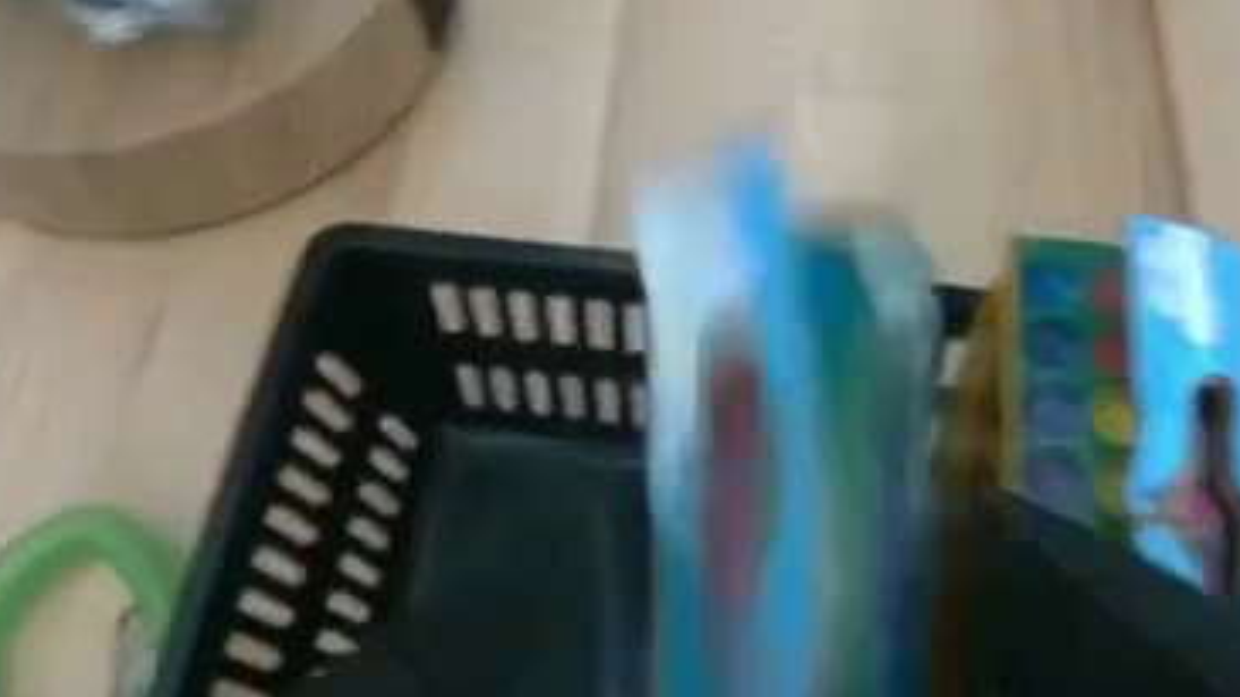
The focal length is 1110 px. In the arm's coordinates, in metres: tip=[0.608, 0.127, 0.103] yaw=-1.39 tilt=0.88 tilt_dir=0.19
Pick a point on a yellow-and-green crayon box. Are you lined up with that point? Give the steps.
Yellow-and-green crayon box: pixel (783, 542)
Spot straight below the gripper: (810, 530)
Error right in the picture ≈ -0.003 m
Error up in the picture ≈ -0.003 m
Picture right, in the arm's axes = (cos(yaw), sin(yaw)) = (cos(-1.39), sin(-1.39)) = (0.180, -0.984)
Picture up, in the arm's axes = (-sin(yaw), cos(yaw)) = (0.984, 0.180)
Move = error right × picture right + error up × picture up = -0.003 × (0.180, -0.984) + (-0.003) × (0.984, 0.180) = (-0.003, 0.002) m
Goal = tip + move = (0.608, 0.127) + (-0.003, 0.002) = (0.605, 0.129) m
Distance to move = √((-0.003)² + 0.002²) = 0.004 m
Lined up (within 0.02 m)? 0.004 < 0.02, so yes
